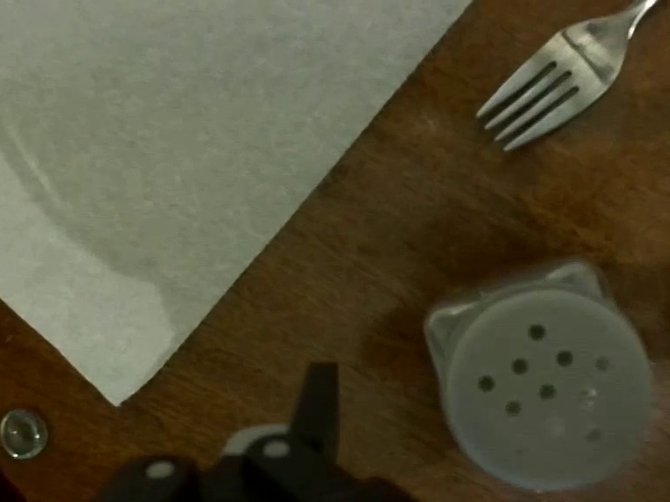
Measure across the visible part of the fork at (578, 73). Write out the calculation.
True span ≈ 2.5 cm
Edges: (548, 40), (600, 97)
Span in the image = √((600 − 548)² + (97 − 40)²) = 77 px
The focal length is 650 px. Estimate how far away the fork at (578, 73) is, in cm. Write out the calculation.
Depth = focal length × true span ÷ span in the image = 650 × 2.5 ÷ 77 = 21.1 cm
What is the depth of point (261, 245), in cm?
23.0
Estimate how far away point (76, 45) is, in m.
0.232
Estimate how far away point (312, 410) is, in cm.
13.1
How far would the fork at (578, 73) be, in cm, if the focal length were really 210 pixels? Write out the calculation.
Depth = focal length × true span ÷ span in the image = 210 × 2.5 ÷ 77 = 6.8 cm
